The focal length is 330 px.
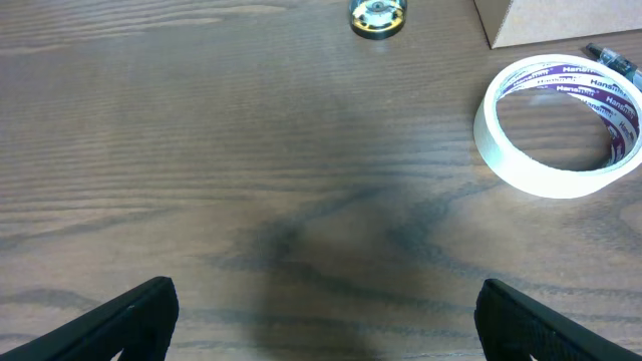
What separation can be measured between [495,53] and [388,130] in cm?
10.3

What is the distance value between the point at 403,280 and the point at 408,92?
0.13m

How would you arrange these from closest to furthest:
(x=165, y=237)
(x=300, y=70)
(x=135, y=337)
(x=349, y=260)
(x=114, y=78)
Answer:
(x=135, y=337), (x=349, y=260), (x=165, y=237), (x=300, y=70), (x=114, y=78)

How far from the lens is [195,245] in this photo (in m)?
0.21

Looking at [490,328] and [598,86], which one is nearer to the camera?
[490,328]

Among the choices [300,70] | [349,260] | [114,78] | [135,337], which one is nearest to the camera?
[135,337]

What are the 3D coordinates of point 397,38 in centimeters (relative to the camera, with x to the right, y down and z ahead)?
(5.9, -11.4, 26.0)

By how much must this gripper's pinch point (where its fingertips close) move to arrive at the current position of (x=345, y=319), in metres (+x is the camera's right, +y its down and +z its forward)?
(0.013, 0.045, 0.089)

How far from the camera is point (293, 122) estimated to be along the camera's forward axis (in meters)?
0.24

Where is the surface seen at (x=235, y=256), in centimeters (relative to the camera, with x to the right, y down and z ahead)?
(-5.6, 4.8, 20.7)

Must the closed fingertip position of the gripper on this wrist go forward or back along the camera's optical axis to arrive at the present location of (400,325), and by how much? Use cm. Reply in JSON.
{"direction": "forward", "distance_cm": 8.4}

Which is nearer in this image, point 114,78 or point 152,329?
point 152,329

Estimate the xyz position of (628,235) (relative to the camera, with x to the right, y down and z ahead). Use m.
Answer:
(0.171, 0.030, 0.181)

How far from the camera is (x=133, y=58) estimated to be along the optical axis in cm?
29.2

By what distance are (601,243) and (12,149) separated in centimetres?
42.9

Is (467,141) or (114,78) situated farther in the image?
(114,78)

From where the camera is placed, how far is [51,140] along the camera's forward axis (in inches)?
10.48

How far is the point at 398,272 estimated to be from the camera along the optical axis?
190 millimetres

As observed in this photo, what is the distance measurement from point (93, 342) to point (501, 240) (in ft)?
0.64

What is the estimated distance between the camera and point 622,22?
0.23 meters

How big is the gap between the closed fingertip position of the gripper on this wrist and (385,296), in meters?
0.10

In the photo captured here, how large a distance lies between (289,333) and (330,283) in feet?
0.12

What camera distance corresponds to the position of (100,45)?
30.5cm

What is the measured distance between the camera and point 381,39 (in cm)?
26.1

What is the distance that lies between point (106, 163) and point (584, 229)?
1.071 feet

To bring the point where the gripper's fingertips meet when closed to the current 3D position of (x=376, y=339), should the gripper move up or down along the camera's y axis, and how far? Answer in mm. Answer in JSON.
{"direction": "down", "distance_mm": 53}

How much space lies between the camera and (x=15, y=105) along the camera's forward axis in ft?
0.95
